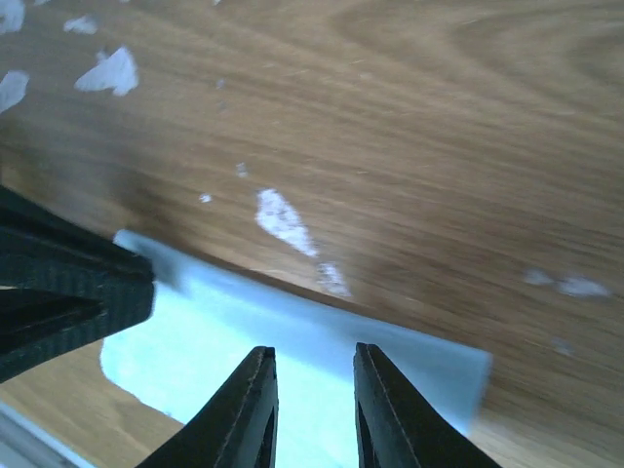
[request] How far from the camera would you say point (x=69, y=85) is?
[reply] Approximately 16.2 centimeters
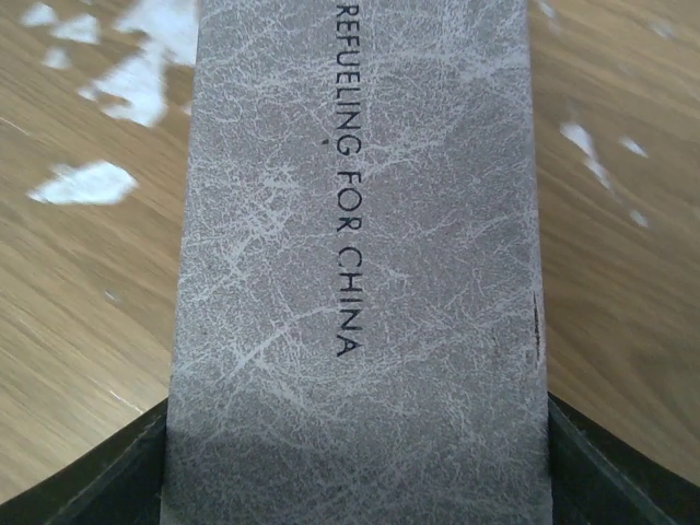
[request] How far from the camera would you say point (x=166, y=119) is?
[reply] Approximately 15.6 centimeters
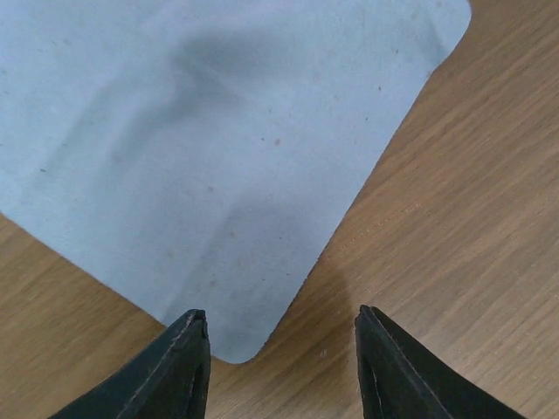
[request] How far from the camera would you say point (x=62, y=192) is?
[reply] Approximately 10.6 centimeters
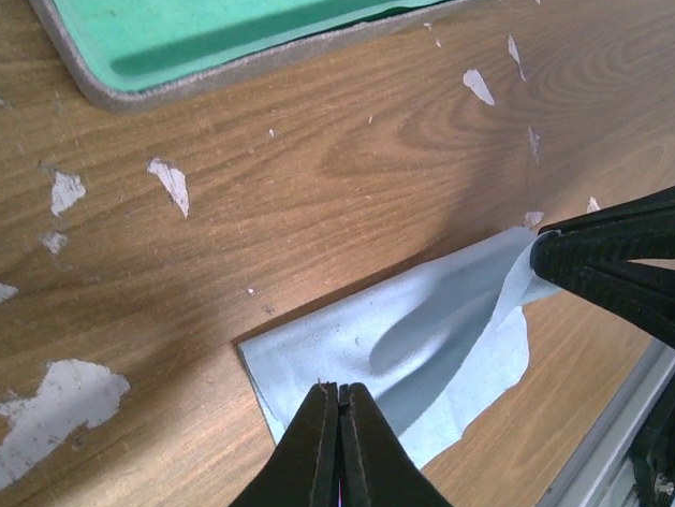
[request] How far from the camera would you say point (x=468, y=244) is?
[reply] Approximately 17.9 centimeters
